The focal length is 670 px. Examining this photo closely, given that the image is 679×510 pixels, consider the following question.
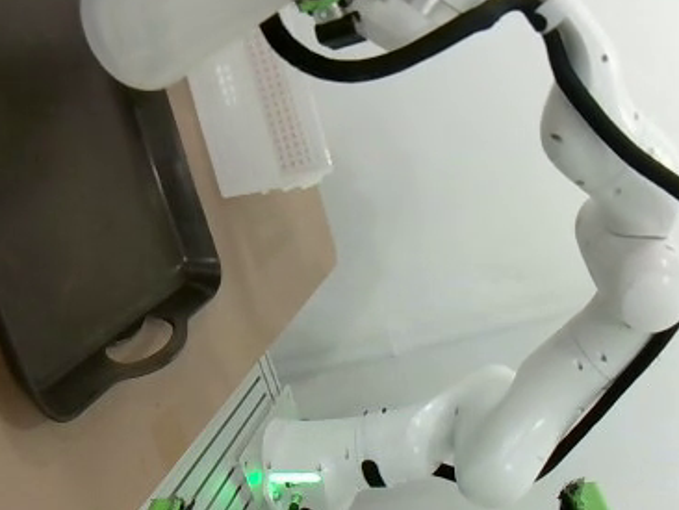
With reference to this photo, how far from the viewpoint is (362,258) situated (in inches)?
73.74

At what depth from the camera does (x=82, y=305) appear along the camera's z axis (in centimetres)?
46.2

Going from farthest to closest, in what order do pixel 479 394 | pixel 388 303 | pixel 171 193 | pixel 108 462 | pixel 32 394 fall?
pixel 388 303 > pixel 479 394 > pixel 171 193 > pixel 108 462 > pixel 32 394

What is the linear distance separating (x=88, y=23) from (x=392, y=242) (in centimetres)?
147.9

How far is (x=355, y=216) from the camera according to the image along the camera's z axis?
1832mm

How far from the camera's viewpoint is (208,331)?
2.079ft

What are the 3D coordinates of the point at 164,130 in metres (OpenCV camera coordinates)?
(-0.159, -0.114, 0.591)

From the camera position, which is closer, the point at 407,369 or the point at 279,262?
the point at 279,262

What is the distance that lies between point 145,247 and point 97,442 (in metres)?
0.179

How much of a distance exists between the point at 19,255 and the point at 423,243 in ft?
4.882

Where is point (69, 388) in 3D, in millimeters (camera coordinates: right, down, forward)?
(-179, 86, 414)

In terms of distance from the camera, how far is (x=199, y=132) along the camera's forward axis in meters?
0.708

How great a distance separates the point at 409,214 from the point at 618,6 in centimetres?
77.4

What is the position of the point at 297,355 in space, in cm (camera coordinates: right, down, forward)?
(-12.5, 29.8, 198.9)

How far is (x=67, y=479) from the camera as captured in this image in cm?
40.1

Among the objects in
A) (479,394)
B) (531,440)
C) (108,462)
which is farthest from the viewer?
(479,394)

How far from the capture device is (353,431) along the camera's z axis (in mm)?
983

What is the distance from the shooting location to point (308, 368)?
199.7 centimetres

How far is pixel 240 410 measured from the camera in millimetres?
974

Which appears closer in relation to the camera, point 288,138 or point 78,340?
point 78,340

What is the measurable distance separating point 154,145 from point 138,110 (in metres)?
0.036

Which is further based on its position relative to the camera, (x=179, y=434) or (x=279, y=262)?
(x=279, y=262)

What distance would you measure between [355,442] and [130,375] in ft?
1.885
